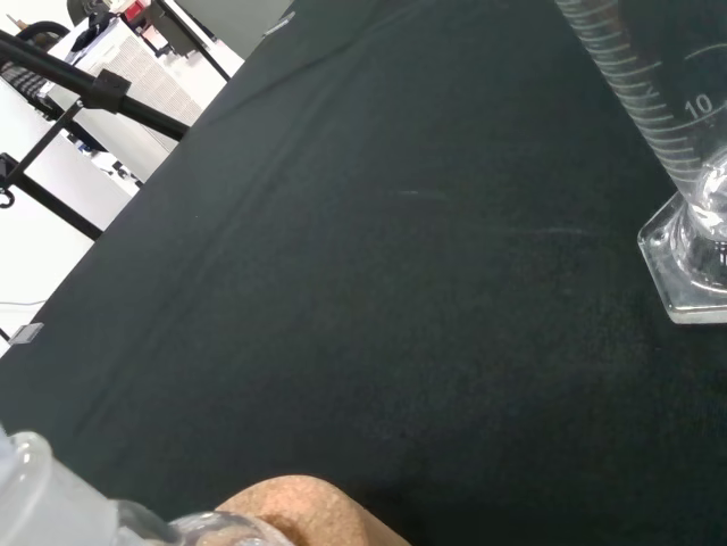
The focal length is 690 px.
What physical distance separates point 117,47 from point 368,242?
2.561m

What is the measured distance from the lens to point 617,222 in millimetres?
206

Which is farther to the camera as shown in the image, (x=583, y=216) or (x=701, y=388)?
(x=583, y=216)

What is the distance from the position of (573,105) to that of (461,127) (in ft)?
0.192

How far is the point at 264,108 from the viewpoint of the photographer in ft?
1.827

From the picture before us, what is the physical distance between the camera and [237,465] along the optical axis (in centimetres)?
24.4

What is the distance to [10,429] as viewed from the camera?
1.373 ft

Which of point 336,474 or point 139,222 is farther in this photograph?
point 139,222

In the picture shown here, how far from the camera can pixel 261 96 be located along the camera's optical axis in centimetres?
58.9

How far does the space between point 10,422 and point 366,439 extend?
310 mm

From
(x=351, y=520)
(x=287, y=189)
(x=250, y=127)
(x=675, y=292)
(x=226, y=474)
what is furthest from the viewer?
(x=250, y=127)

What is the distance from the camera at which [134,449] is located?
301 mm

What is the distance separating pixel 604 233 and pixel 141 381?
23.8cm

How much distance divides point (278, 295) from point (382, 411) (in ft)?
0.374

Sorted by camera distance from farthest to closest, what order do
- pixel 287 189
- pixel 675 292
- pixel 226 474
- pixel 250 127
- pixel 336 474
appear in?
pixel 250 127, pixel 287 189, pixel 226 474, pixel 336 474, pixel 675 292

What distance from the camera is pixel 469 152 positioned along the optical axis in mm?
292

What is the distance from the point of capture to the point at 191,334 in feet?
1.134

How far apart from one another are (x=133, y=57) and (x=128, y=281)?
236.4cm

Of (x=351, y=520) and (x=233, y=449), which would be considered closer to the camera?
(x=351, y=520)

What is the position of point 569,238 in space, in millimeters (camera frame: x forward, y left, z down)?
(214, -62, -11)

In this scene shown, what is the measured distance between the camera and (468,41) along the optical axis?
0.377 metres

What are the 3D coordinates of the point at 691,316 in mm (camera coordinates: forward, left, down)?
(166, -77, 10)

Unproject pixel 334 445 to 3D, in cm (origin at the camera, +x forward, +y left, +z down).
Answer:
(21.8, 1.0, 5.4)
